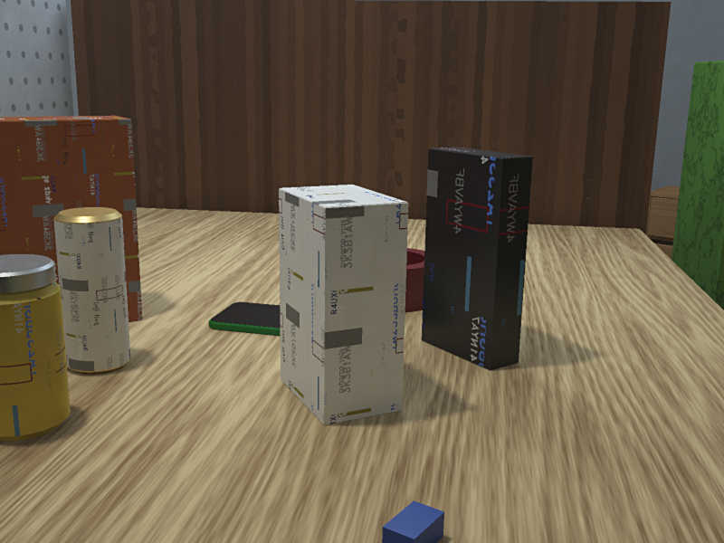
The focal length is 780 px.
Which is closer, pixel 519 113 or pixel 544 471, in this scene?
pixel 544 471

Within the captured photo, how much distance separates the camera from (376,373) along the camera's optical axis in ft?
1.89

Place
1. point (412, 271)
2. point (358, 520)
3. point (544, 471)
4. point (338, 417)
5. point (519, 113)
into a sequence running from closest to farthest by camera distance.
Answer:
point (358, 520)
point (544, 471)
point (338, 417)
point (412, 271)
point (519, 113)

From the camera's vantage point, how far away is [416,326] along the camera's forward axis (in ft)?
2.61

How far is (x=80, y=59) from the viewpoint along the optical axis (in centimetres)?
139.3

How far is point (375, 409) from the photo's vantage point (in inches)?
22.99

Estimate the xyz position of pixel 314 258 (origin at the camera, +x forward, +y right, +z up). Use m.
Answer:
(0.556, -0.034, 0.009)

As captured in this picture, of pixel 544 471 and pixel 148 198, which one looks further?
pixel 148 198

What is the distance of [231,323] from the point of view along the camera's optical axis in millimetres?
768

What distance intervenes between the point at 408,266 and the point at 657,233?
1.54 m

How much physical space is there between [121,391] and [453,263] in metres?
0.30

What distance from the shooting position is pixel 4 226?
71.2cm

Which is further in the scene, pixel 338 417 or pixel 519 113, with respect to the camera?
pixel 519 113

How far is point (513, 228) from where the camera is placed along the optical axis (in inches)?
25.89

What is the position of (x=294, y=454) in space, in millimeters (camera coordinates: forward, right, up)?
(525, -45, -123)

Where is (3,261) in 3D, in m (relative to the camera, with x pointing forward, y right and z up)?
(0.539, -0.247, 0.007)

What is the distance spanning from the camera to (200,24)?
4.422ft

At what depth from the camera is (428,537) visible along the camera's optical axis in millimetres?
419

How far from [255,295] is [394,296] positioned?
357 mm

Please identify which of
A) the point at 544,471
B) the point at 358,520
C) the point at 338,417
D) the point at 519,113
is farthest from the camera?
the point at 519,113

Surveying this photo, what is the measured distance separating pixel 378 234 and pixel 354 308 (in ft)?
0.18

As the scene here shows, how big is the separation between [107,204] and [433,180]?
0.31 m

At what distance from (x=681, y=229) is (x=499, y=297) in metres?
1.34
